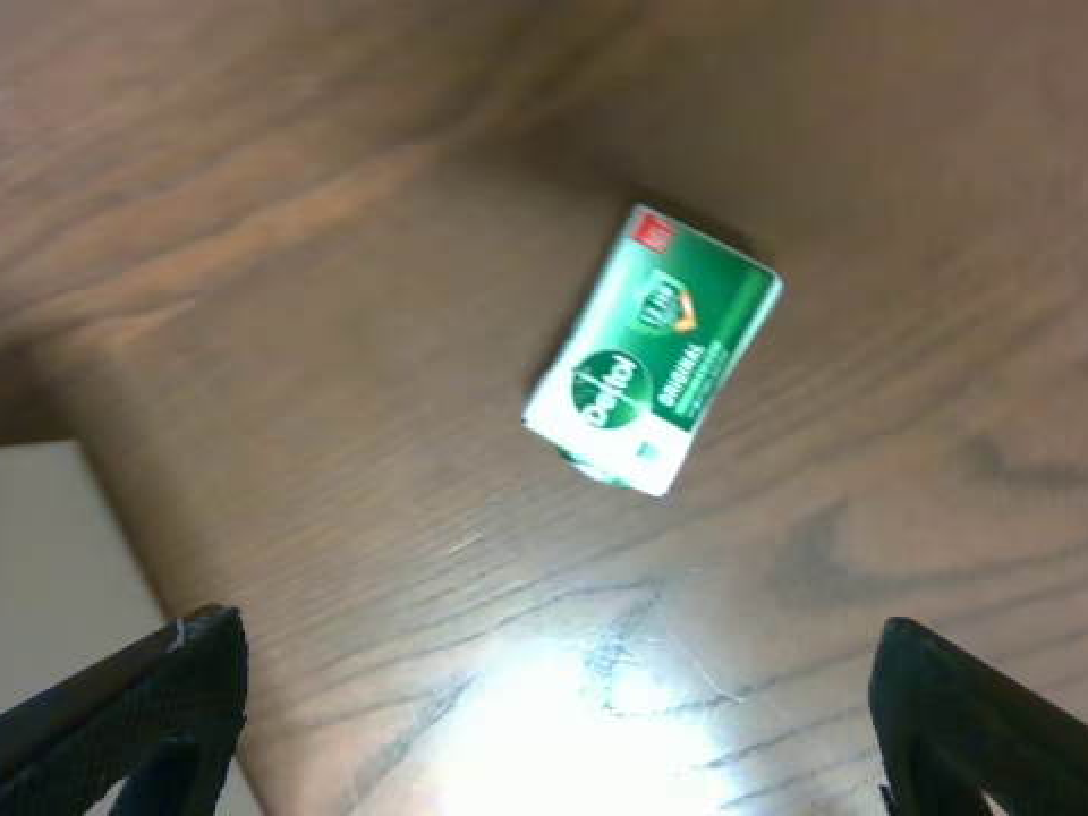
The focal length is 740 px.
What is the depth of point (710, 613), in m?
0.277
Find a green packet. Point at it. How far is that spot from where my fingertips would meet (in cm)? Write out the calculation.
Where the fingertips would meet: at (549, 674), depth ≈ 9.5 cm
Green packet: at (681, 304), depth ≈ 24.8 cm
Ahead = object depth - fingertip depth = 24.8 - 9.5 = 15.3 cm
Right of the fingertips ≈ 4.4 cm
Down from the fingertips ≈ -6.9 cm
Total distance = √(ahead² + right² + down²) = √(15.3² + 4.4² + (-6.9)²) = 17.4 cm
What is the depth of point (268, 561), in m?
0.289
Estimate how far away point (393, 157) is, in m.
0.283
